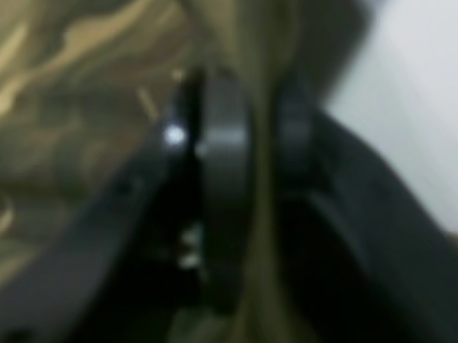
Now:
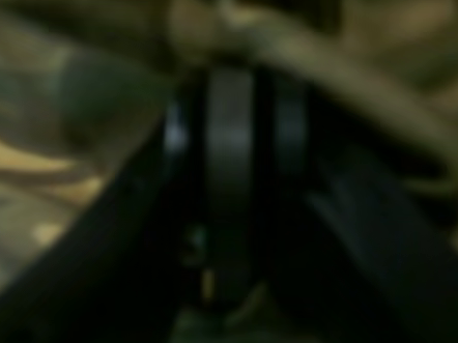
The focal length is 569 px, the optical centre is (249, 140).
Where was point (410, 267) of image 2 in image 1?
on the gripper
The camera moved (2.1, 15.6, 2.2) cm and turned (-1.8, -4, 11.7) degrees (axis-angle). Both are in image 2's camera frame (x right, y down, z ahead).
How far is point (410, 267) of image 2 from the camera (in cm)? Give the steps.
In image 1: it moves with the camera, so can't triangulate
Estimated depth ~ 6.7 cm
